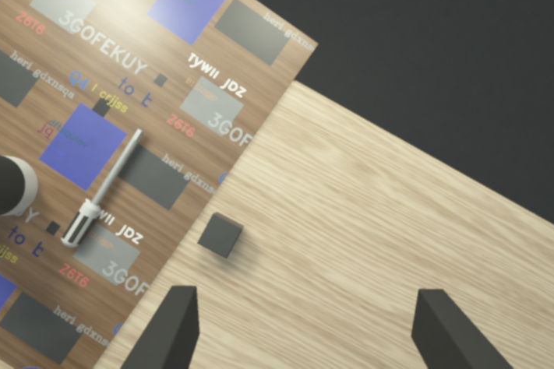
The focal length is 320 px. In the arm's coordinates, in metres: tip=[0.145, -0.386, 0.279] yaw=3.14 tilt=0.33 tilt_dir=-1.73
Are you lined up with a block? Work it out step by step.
Block: at (220, 234)
Going straight down, the gripper lands at: (276, 236)
Error right in the picture ≈ -0.047 m
Error up in the picture ≈ 0.004 m
Picture right, in the arm's axes = (cos(yaw), sin(yaw)) = (cos(3.14), sin(3.14)) = (-1.000, 0.002)
Picture up, in the arm's axes = (-sin(yaw), cos(yaw)) = (-0.002, -1.000)
Move = error right * picture right + error up * picture up = -0.047 * (-1.000, 0.002) + 0.004 * (-0.002, -1.000) = (0.047, -0.004) m
New position = tip + move = (0.145, -0.386) + (0.047, -0.004) = (0.192, -0.390) m
Distance to move = sqrt(0.047^2 + (-0.004)^2) = 0.047 m
Lined up (within 0.02 m)? 0.047 >= 0.02, so no
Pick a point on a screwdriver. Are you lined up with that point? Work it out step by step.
Screwdriver: at (93, 206)
Going straight down, the gripper lands at: (276, 236)
Error right in the picture ≈ -0.157 m
Error up in the picture ≈ 0.026 m
Picture right, in the arm's axes = (cos(yaw), sin(yaw)) = (cos(3.14), sin(3.14)) = (-1.000, 0.002)
Picture up, in the arm's axes = (-sin(yaw), cos(yaw)) = (-0.002, -1.000)
Move = error right * picture right + error up * picture up = -0.157 * (-1.000, 0.002) + 0.026 * (-0.002, -1.000) = (0.157, -0.026) m
New position = tip + move = (0.145, -0.386) + (0.157, -0.026) = (0.302, -0.412) m
Distance to move = sqrt(0.157^2 + (-0.026)^2) = 0.159 m
Lined up (within 0.02 m)? 0.159 >= 0.02, so no
